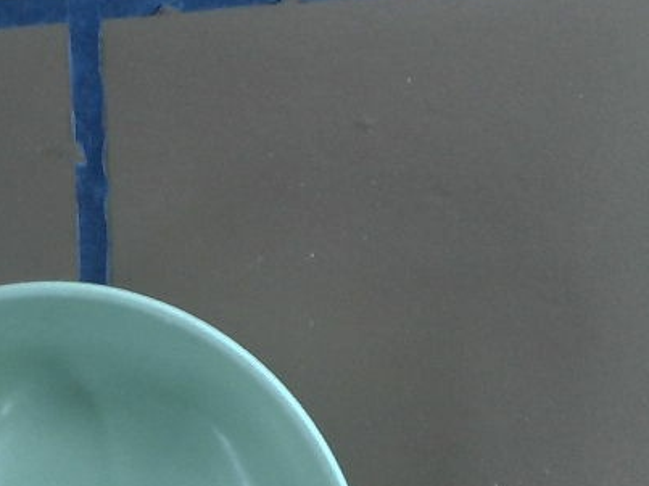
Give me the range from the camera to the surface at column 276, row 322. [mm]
211 mm
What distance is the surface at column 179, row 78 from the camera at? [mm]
213 mm
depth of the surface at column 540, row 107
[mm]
206 mm
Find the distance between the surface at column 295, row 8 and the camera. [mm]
211 mm
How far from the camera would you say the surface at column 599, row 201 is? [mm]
205 mm
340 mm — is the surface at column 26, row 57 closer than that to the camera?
yes
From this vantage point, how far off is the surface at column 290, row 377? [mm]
210 mm
